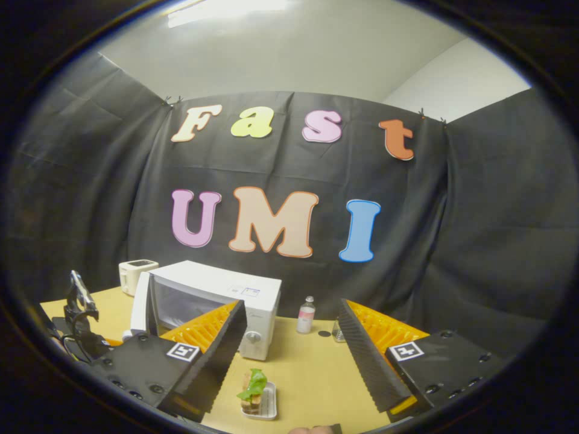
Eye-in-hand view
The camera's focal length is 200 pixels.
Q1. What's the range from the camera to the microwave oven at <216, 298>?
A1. 43.9 centimetres

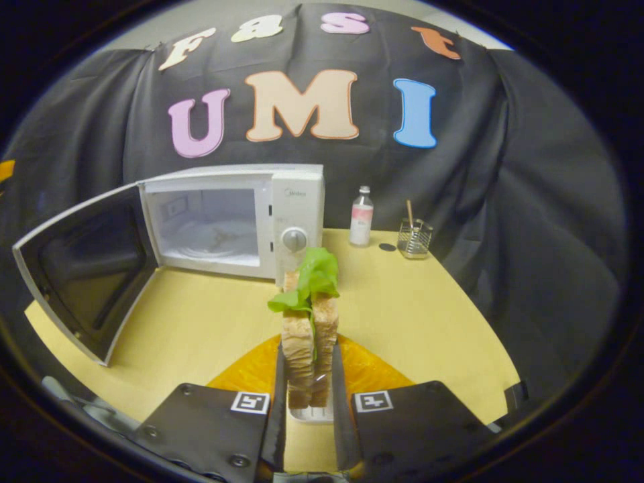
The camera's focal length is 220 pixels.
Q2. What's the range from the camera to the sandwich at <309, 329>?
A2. 10.6 centimetres

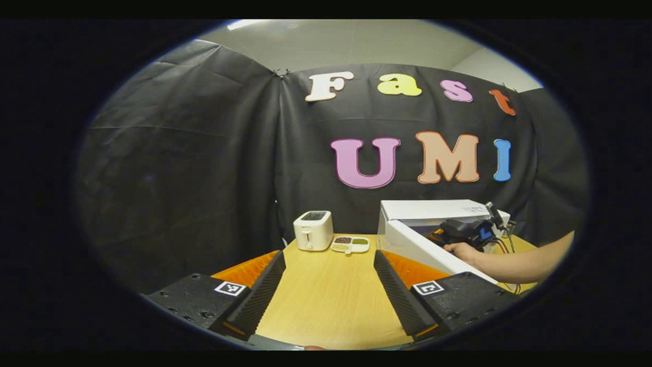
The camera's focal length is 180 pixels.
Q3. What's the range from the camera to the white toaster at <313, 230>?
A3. 63.8 centimetres

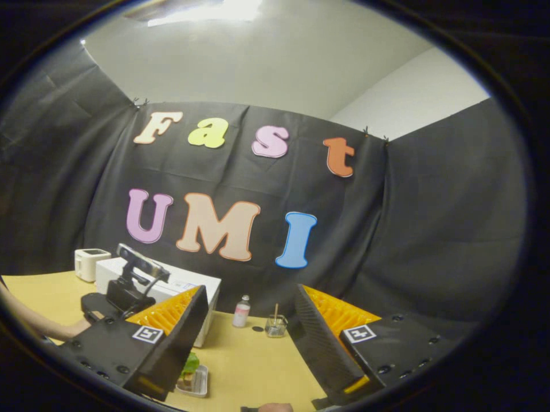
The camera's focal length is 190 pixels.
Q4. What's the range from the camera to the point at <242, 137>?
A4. 91.6 centimetres

